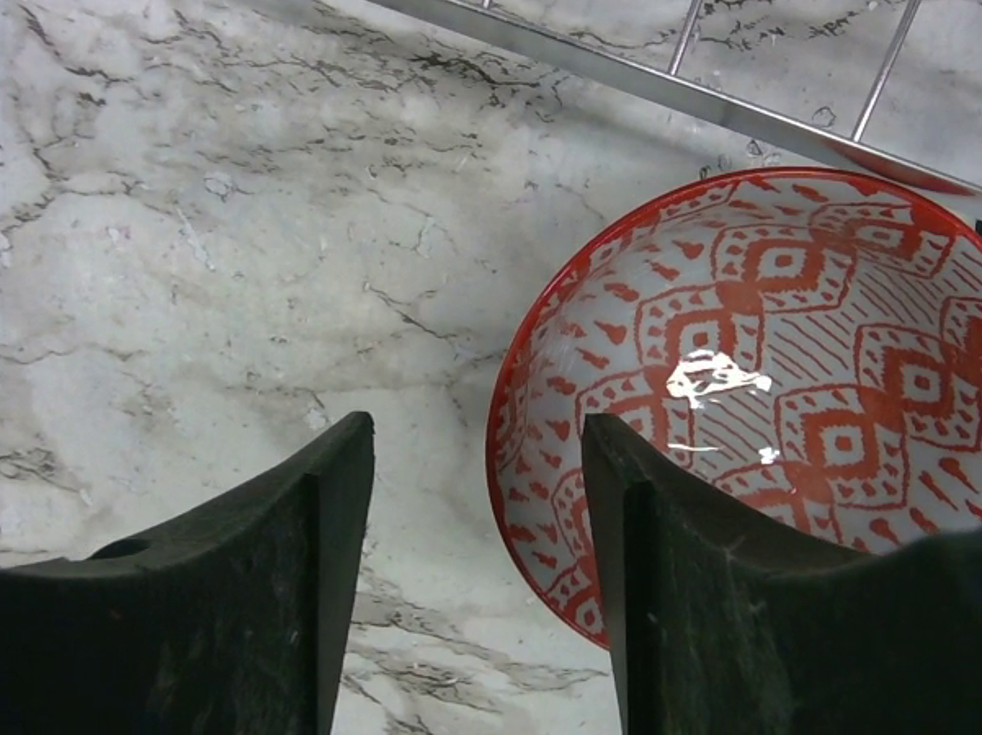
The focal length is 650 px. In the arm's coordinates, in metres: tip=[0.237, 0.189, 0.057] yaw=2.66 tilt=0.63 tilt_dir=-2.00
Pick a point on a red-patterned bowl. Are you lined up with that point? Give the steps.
Red-patterned bowl: pixel (767, 394)
Going straight down, the gripper lands at: (478, 424)
Gap right in the picture ~ 0.078 m
Gap up in the picture ~ -0.003 m
Picture right, in the arm's axes = (cos(yaw), sin(yaw)) = (cos(2.66), sin(2.66)) = (-0.886, 0.463)
Picture up, in the arm's axes = (-sin(yaw), cos(yaw)) = (-0.463, -0.886)
Move = gap right * picture right + gap up * picture up = 0.078 * (-0.886, 0.463) + (-0.003) * (-0.463, -0.886) = (-0.068, 0.039) m
Target = tip + move = (0.237, 0.189) + (-0.068, 0.039) = (0.169, 0.228) m
Distance to move = sqrt((-0.068)**2 + 0.039**2) = 0.078 m
Lined up (within 0.02 m)? 0.078 >= 0.02, so no
